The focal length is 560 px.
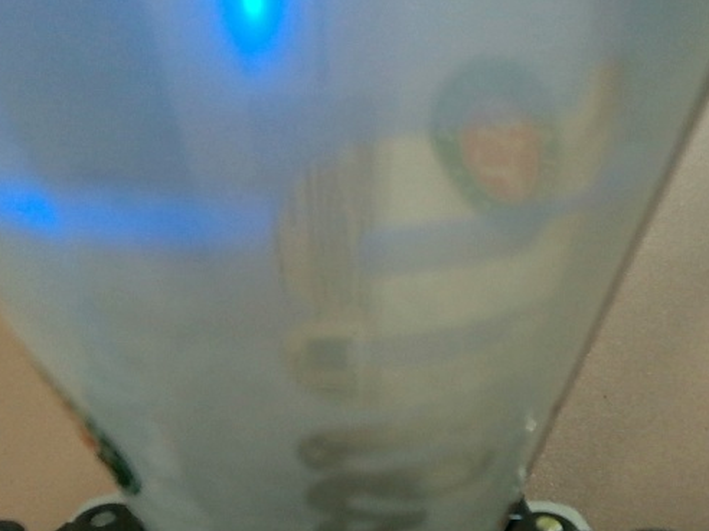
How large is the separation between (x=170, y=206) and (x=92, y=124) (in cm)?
2.2

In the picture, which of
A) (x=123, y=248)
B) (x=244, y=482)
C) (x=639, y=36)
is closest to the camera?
(x=244, y=482)

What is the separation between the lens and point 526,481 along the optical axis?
17.2cm

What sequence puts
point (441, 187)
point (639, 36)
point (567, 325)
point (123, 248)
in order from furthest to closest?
point (567, 325), point (639, 36), point (441, 187), point (123, 248)

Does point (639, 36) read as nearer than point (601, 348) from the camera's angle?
Yes

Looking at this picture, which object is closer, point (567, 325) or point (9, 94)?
point (9, 94)

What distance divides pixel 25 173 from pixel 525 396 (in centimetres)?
10.5

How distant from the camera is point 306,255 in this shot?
3.49 inches

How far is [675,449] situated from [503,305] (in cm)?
11.0

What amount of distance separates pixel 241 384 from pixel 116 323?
0.021m

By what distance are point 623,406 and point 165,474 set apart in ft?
0.526

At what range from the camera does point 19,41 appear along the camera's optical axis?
0.316ft

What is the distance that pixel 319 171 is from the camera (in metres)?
0.098

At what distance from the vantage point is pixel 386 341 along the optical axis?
8.7 cm

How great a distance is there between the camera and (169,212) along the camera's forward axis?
0.089 m

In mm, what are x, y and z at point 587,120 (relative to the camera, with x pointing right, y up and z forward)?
(63, 39, 148)

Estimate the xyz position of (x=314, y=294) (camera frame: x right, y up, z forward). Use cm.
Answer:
(-0.6, -0.4, 8.4)

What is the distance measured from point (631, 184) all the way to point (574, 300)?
0.138 feet

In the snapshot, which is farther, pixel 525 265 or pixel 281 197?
pixel 525 265

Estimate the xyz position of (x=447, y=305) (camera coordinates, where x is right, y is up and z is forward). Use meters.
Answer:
(0.017, -0.007, 0.100)

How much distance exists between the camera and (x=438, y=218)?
10.7 cm

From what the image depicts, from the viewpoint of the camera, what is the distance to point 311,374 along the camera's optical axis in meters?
0.067

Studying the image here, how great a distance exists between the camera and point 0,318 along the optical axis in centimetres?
22.1
